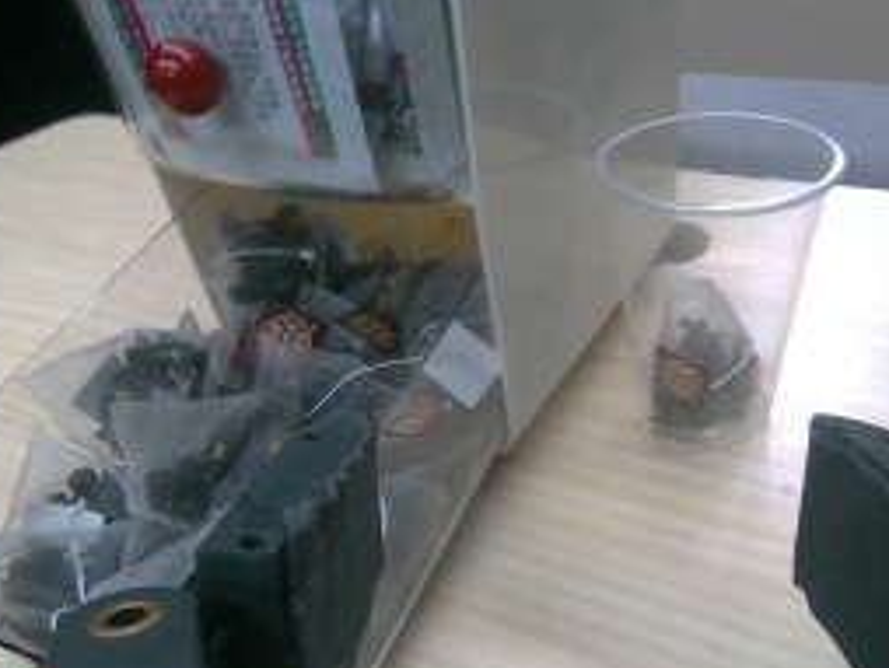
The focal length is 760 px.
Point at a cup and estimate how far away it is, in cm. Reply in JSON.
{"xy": [719, 176], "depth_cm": 24.9}
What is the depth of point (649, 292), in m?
0.228
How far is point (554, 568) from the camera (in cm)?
23.2
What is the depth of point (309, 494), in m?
0.079
